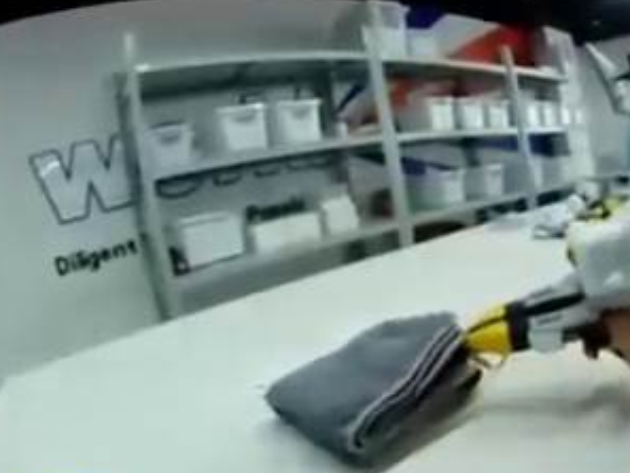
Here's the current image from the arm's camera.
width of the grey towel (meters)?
0.174
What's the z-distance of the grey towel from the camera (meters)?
0.400
